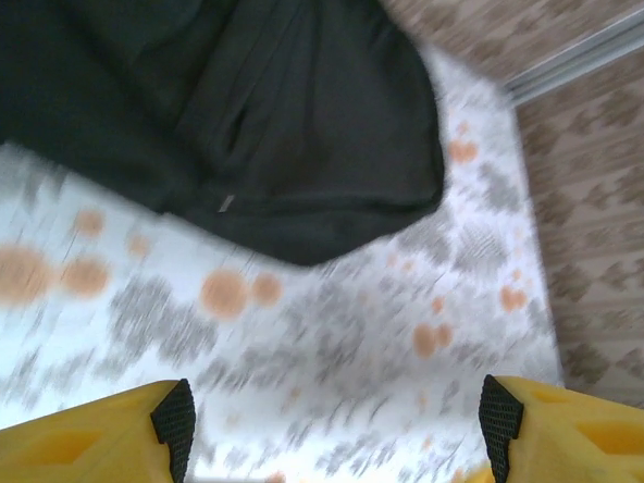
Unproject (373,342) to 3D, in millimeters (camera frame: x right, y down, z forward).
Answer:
(56, 108, 455)

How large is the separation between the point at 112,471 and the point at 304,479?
352 millimetres

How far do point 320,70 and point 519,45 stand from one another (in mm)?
558

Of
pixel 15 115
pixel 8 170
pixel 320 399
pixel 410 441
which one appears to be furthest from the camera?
pixel 410 441

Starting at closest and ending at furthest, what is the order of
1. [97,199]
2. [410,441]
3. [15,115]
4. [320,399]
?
[15,115] < [97,199] < [320,399] < [410,441]

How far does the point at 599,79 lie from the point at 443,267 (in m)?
0.499

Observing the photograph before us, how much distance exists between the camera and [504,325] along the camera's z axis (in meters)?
0.621

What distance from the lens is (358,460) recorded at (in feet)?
1.339

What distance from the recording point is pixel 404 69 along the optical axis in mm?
434

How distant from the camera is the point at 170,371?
321 mm

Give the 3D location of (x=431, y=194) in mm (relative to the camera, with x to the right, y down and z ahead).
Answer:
(98, -43, 379)

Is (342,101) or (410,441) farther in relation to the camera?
(410,441)

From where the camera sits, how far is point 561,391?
3.15 inches

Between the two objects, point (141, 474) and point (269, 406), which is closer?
point (141, 474)

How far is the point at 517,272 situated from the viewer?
2.237 ft

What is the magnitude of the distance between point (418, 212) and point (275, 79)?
16.0 cm

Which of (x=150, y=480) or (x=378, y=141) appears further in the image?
(x=378, y=141)

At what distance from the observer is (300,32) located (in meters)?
0.349

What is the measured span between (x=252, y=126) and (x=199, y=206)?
70 mm

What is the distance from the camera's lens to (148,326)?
318 mm

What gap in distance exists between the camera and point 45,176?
29.7 cm

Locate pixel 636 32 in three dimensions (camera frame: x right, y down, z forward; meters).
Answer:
(0.521, -0.346, 0.685)

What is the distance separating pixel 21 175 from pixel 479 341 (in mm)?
538
